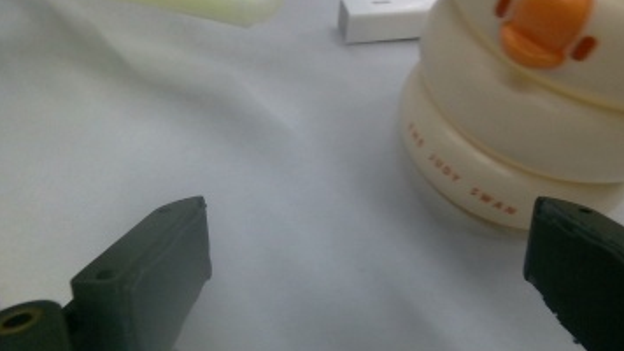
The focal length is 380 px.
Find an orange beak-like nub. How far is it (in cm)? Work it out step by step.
Location: (540, 32)
Edge pixels: (518, 2), (576, 36)
Size in the image = √((576 − 518)² + (36 − 2)²) = 67 px
Real size ≈ 1.6 cm
Depth = focal length × real size / size in the image = 380 × 1.6 / 67 = 9.1 cm
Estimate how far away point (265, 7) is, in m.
0.144
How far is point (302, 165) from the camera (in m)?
0.165
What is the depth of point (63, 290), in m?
0.124
